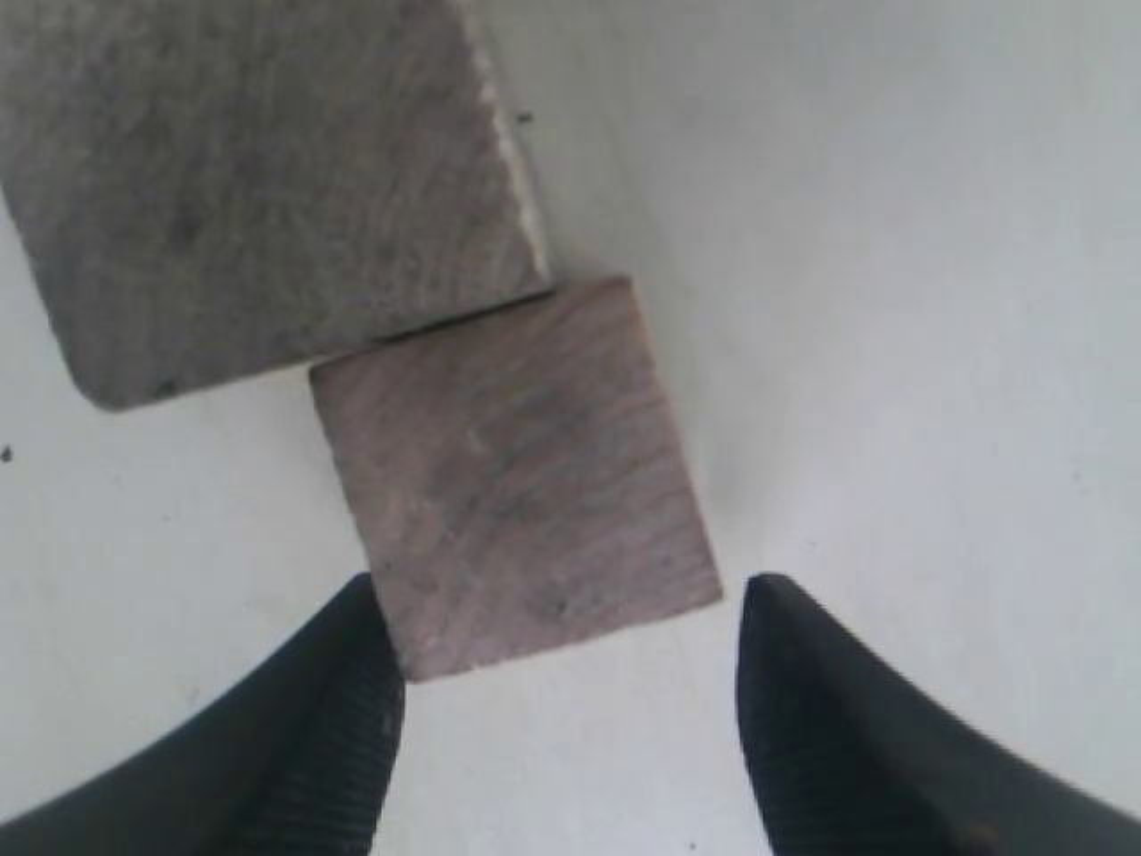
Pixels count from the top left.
width of the smallest cube:
3.8 centimetres.
the smallest cube camera distance:
9.8 centimetres.
